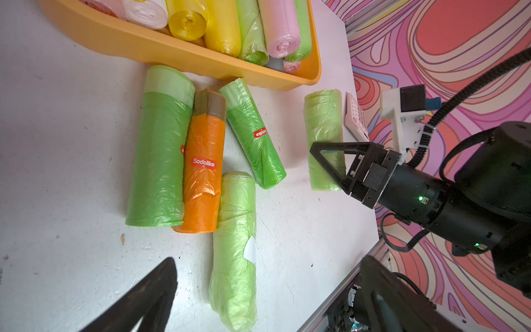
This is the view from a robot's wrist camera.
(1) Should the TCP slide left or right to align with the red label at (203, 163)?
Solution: left
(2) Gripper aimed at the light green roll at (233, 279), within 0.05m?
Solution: no
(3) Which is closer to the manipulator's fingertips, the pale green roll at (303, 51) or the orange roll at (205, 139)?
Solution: the orange roll
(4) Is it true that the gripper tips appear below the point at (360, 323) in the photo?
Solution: no
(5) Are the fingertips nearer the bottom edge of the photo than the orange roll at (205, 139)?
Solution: yes
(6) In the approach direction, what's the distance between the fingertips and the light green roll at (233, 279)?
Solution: 0.061m
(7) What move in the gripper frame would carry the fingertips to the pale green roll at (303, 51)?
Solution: 0.058m right / 0.103m up / 0.269m forward
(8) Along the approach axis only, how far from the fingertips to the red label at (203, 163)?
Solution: 0.113m
